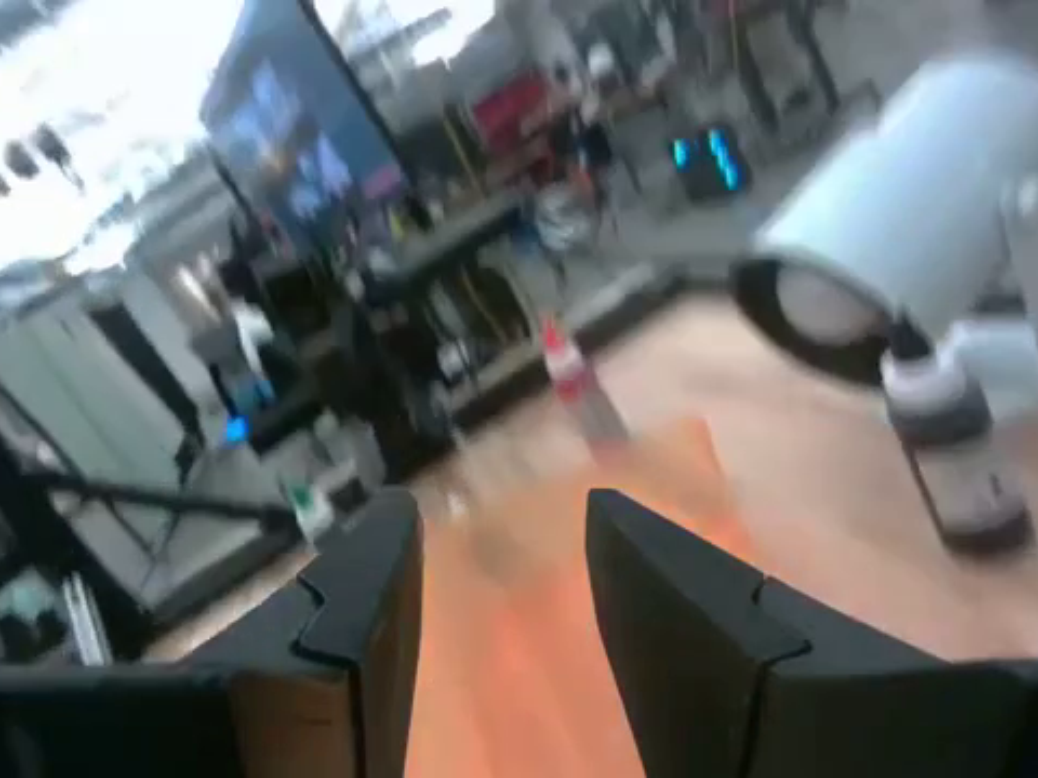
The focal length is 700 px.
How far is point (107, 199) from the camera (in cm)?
428.8
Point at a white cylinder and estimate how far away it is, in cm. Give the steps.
Position in the image: (889, 219)
Edge pixels: (861, 129), (1003, 252)
Size in pixels = sqrt((1003 - 861)^2 + (252 - 129)^2) = 188 px
Real size: about 9.3 cm
Depth = focal length * real size / size in pixels = 700 * 9.3 / 188 = 34.6 cm
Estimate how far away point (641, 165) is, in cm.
490.2
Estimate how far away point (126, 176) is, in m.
4.281
